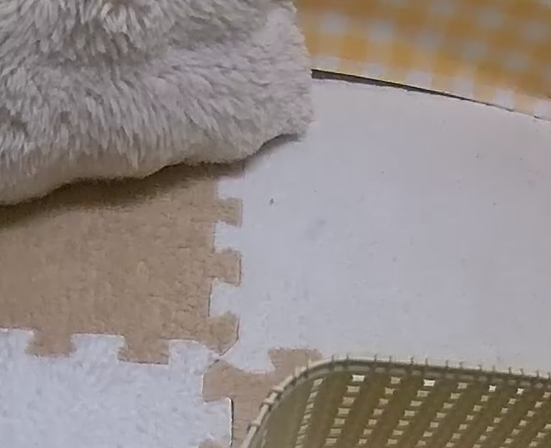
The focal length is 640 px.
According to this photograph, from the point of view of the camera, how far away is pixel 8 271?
323 mm

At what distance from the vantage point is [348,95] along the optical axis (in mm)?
503

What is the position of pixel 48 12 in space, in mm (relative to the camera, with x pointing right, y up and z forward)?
(-104, 108, 283)

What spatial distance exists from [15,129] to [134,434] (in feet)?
0.541

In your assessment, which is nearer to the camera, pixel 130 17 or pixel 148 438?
pixel 148 438

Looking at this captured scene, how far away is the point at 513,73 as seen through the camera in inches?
20.17

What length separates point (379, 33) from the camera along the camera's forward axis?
49.4 centimetres

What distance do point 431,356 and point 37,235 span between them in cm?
22.6

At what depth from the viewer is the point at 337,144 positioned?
1.470ft

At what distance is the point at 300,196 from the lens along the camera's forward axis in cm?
39.9

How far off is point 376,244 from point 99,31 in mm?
197

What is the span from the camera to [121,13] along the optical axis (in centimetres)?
29.6

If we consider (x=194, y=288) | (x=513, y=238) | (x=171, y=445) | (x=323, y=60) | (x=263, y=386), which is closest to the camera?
(x=171, y=445)

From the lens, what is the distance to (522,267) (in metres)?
0.386

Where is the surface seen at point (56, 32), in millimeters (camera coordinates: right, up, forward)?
(-102, 99, 291)

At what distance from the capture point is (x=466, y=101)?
53.2 cm

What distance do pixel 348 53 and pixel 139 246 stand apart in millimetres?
256

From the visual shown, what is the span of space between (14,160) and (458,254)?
261mm

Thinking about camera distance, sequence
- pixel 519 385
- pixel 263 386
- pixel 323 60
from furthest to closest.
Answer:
pixel 323 60 > pixel 263 386 > pixel 519 385

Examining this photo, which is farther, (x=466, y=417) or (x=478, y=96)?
(x=478, y=96)

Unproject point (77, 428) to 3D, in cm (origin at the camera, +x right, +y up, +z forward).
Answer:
(-8.8, -8.8, 26.1)

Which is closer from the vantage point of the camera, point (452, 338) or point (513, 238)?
point (452, 338)

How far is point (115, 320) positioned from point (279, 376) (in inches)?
3.40
